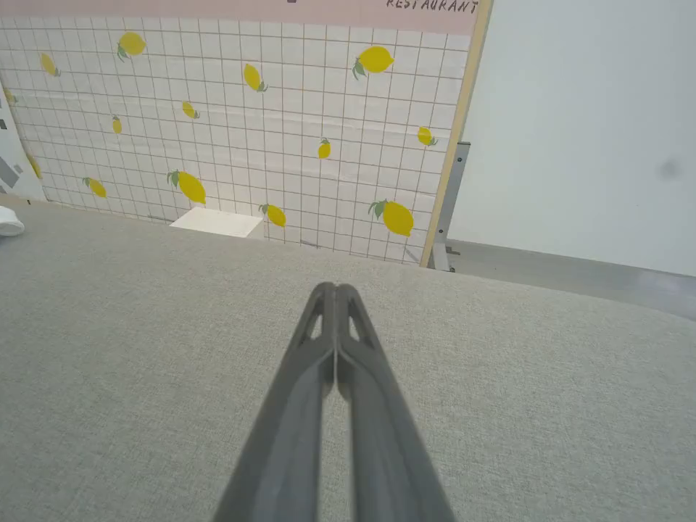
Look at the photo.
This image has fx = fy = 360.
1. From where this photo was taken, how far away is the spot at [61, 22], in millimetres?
Roughly 809 mm.
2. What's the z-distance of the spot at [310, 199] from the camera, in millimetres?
I'd estimate 949 mm.
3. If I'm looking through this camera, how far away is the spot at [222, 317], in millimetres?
About 327 mm from the camera.
